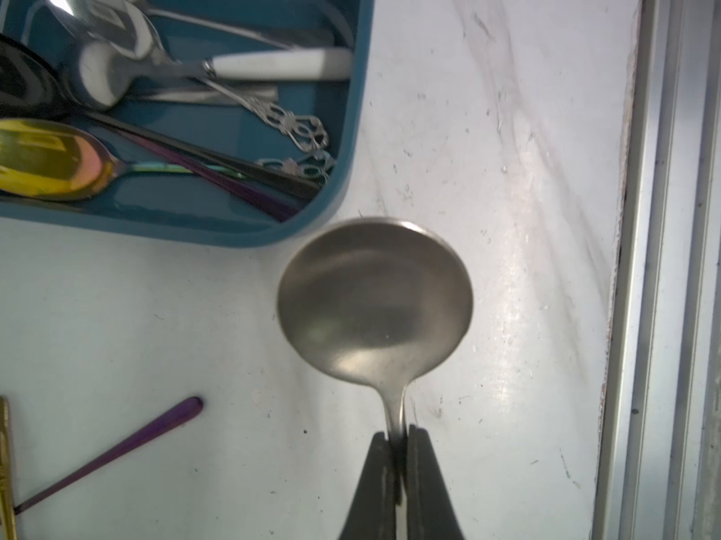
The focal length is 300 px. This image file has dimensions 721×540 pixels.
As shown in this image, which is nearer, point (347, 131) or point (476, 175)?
point (347, 131)

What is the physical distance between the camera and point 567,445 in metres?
0.184

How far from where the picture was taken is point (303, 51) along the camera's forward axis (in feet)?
0.571

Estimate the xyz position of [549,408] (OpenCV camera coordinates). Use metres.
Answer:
(0.123, 0.084, 0.184)

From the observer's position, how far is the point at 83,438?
7.97 inches

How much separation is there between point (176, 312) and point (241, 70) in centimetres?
13.7

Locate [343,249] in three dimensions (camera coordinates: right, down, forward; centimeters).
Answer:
(-0.5, -0.6, 9.8)

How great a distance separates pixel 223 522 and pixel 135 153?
0.215 metres

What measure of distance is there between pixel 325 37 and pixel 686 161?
241 mm

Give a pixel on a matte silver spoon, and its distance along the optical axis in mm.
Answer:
(373, 299), 98 mm

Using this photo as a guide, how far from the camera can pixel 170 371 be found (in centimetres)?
19.9

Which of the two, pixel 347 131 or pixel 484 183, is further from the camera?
pixel 484 183

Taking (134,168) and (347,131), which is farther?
(134,168)

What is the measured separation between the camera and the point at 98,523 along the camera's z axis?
0.202 m

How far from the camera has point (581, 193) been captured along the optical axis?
181 millimetres

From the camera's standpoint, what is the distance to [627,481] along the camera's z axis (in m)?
0.181

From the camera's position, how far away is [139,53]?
0.179 metres

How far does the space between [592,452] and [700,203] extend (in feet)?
0.558
